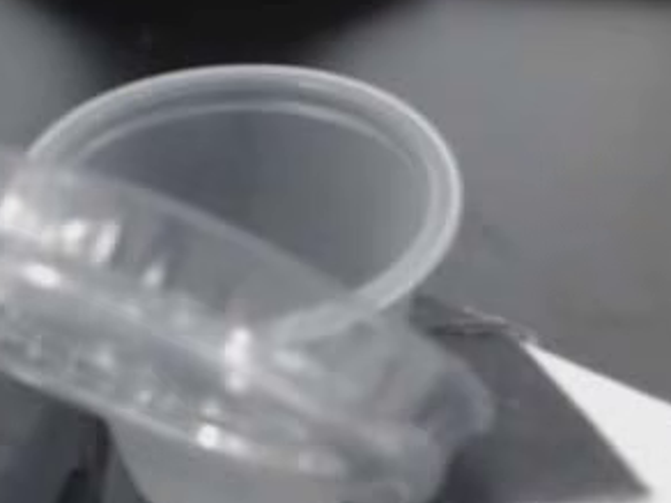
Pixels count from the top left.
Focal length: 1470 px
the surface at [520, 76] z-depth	0.534m.
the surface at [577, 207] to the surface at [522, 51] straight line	0.097m.
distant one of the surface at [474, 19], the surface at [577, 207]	The surface at [474, 19].
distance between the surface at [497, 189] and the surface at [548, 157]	0.027m.
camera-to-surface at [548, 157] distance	0.494m.
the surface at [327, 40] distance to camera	0.544m.
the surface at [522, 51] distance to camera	0.548m.
